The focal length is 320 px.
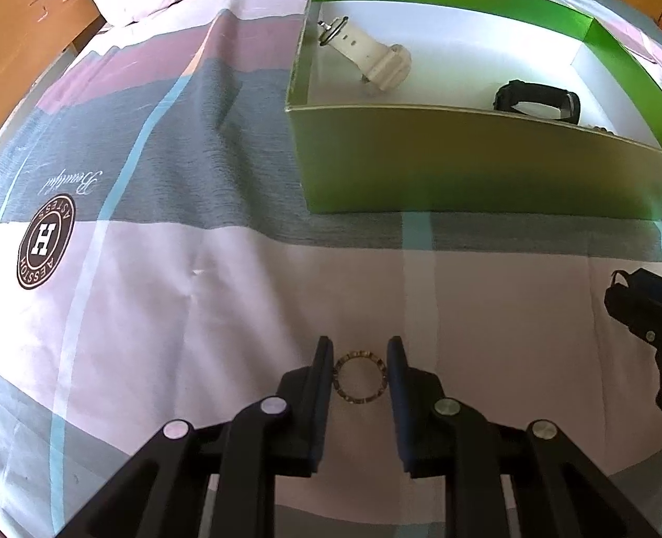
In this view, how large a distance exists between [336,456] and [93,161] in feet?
0.895

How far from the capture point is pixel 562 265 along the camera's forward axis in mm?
147

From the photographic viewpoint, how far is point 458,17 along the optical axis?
8.10 inches

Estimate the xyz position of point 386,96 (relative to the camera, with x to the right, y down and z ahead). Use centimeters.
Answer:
(3.7, -12.2, 20.1)

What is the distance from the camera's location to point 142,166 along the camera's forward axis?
0.192m

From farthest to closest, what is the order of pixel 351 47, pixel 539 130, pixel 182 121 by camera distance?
pixel 182 121 → pixel 351 47 → pixel 539 130

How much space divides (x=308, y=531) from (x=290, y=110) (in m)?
0.172

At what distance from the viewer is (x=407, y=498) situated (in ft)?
0.366

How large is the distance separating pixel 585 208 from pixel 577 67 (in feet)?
0.703

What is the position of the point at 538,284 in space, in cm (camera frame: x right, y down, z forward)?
(10.8, 0.9, 14.4)

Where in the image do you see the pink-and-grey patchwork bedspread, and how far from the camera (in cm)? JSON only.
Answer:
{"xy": [174, 339], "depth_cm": 14.5}

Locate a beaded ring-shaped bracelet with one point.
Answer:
(360, 377)

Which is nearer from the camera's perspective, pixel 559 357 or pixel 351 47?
pixel 559 357

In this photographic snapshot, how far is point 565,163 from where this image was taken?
4.53 inches

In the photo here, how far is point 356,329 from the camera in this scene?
14.3cm

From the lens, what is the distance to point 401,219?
16.3cm

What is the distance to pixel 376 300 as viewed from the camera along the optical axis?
14.7 centimetres

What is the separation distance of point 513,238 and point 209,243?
16.4cm

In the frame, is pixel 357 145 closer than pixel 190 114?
Yes
